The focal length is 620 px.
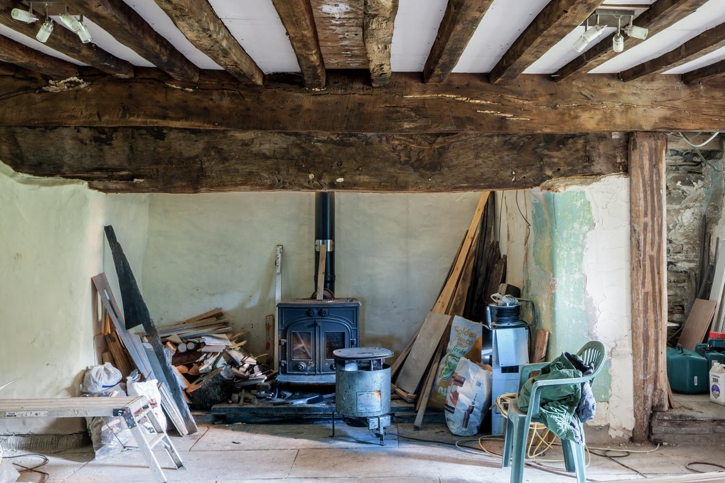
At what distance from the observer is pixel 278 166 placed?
166 inches

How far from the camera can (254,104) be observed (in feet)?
12.7

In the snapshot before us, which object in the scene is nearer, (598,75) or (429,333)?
(598,75)

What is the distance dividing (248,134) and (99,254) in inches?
72.3

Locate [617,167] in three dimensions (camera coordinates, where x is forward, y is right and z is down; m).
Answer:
(4.28, 1.78, -0.52)

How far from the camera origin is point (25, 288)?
4520 millimetres

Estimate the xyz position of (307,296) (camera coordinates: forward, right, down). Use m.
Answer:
(7.05, -0.61, 0.61)

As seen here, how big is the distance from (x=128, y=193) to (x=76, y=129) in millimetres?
978

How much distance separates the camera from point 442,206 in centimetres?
690

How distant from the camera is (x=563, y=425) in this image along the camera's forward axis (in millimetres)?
3685

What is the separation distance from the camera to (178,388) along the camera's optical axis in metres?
5.33

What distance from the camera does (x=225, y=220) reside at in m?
7.06

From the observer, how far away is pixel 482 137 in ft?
13.8

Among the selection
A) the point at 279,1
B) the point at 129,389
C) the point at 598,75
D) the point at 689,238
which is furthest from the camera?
the point at 689,238

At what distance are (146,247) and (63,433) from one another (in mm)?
2675

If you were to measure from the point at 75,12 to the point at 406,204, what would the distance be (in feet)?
15.3

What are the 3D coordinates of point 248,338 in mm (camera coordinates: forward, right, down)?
(7045, -1263, 1080)

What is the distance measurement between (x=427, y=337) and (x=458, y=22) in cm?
405

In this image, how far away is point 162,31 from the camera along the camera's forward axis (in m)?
3.02

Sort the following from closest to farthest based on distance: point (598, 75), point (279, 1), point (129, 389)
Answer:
point (279, 1) → point (598, 75) → point (129, 389)

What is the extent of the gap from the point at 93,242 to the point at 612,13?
13.4 feet

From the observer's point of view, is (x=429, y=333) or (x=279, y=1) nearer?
(x=279, y=1)

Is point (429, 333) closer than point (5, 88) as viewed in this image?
No
